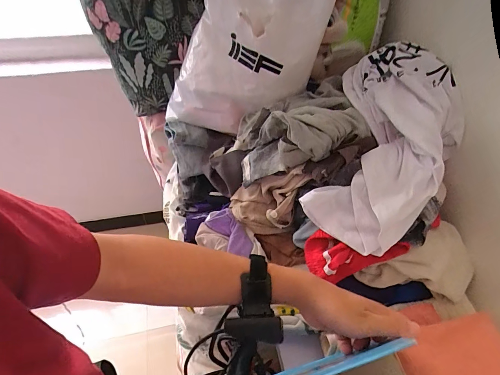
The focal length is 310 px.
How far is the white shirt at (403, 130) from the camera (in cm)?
49.0
